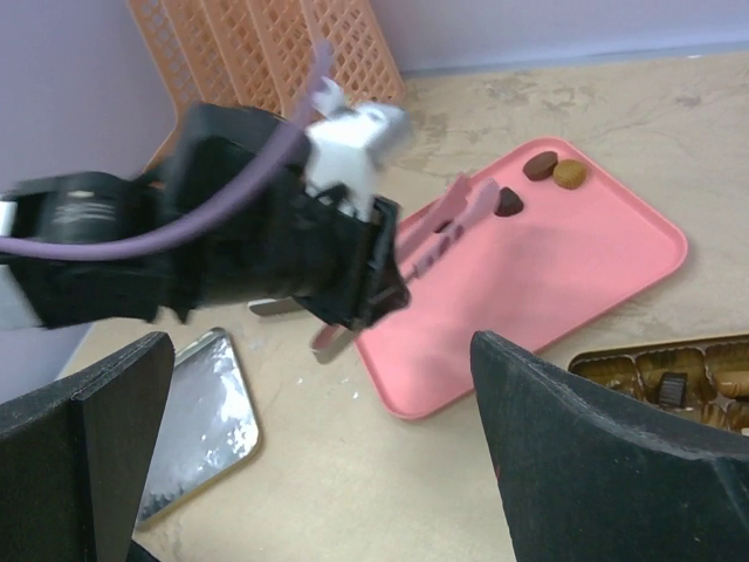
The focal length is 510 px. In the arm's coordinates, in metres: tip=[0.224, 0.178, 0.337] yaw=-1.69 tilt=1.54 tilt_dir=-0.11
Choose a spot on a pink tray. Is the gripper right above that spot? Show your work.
Pink tray: pixel (544, 266)
Spot straight below the gripper: (520, 540)
Gap right in the picture ~ 0.078 m
Gap up in the picture ~ 0.235 m
Picture right, in the arm's axes = (cos(yaw), sin(yaw)) = (cos(-1.69), sin(-1.69)) = (-0.119, -0.993)
Picture up, in the arm's axes = (-sin(yaw), cos(yaw)) = (0.993, -0.119)
Move = gap right * picture right + gap up * picture up = 0.078 * (-0.119, -0.993) + 0.235 * (0.993, -0.119) = (0.224, -0.105) m
Goal = tip + move = (0.224, 0.178) + (0.224, -0.105) = (0.448, 0.073) m
Length of the move = sqrt(0.224**2 + (-0.105)**2) = 0.247 m
Lined up (within 0.02 m)? 0.247 >= 0.02, so no
